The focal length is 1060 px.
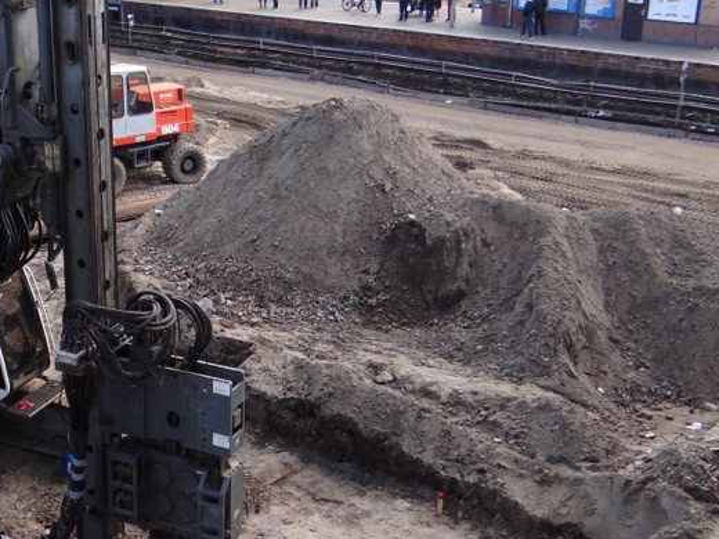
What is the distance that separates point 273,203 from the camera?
45.2 ft

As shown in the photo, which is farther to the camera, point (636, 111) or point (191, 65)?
point (191, 65)

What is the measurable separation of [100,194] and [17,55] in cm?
106

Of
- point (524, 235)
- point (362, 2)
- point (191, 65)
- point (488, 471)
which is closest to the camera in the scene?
point (488, 471)

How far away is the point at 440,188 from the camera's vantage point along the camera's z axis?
14156 millimetres

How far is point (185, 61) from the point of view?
94.7ft

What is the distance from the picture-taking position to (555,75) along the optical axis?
26535 mm

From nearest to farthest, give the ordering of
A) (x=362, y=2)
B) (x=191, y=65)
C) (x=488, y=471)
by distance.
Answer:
1. (x=488, y=471)
2. (x=191, y=65)
3. (x=362, y=2)

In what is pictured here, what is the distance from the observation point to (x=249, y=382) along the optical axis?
1054 centimetres

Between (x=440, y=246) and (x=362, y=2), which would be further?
(x=362, y=2)

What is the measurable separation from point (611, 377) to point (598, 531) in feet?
8.79

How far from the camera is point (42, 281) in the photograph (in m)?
10.7

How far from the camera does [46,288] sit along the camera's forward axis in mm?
11083

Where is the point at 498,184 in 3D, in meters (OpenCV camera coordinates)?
(2.24, -1.39, 17.73)

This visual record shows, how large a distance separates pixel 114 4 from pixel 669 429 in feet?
90.2

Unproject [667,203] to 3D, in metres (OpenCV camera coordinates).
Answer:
(4.96, -1.07, 18.01)

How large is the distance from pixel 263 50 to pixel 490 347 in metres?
18.9

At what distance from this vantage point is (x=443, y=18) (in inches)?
1303

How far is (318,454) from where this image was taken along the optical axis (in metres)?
10.1

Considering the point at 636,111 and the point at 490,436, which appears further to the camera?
the point at 636,111

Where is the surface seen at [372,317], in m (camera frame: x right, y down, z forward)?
(0.14, 0.56, 12.54)

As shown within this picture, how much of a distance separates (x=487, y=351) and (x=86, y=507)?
5245 millimetres

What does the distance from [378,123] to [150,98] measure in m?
4.50
